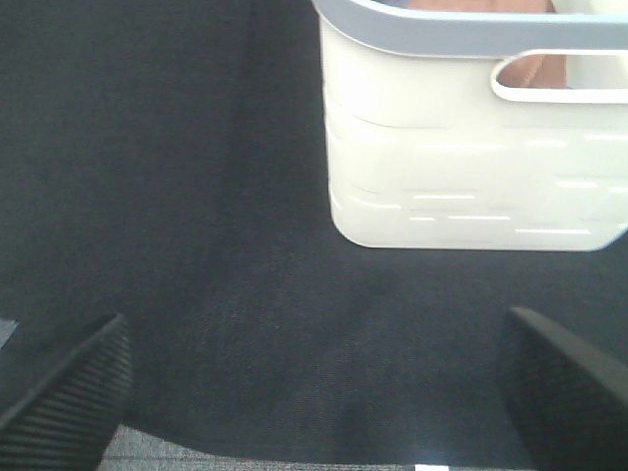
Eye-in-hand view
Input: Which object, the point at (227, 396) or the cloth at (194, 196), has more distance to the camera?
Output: The cloth at (194, 196).
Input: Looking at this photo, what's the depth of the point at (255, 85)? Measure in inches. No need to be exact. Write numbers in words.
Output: Fifteen inches.
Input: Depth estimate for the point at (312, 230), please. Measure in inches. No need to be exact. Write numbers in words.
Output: Twelve inches.
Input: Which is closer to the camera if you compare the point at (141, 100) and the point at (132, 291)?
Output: The point at (132, 291).
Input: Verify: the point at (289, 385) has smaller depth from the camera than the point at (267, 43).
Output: Yes.
